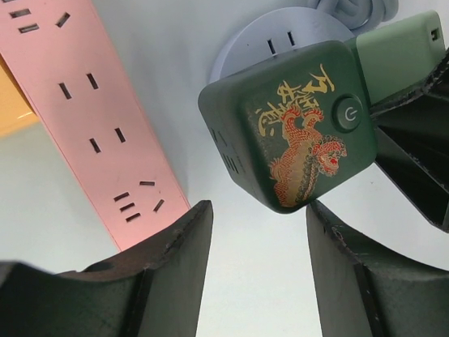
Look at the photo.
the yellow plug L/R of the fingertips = left
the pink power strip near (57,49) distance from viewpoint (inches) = 6
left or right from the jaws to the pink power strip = left
